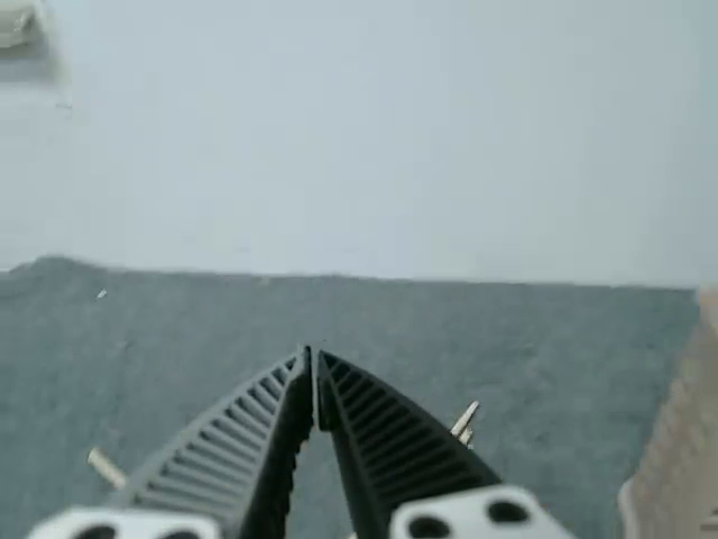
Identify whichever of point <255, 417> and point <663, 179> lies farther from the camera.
point <663, 179>
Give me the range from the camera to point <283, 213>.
575 millimeters
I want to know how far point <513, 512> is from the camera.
75 millimeters
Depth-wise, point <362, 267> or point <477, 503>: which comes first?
point <477, 503>
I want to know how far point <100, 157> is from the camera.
558 millimeters
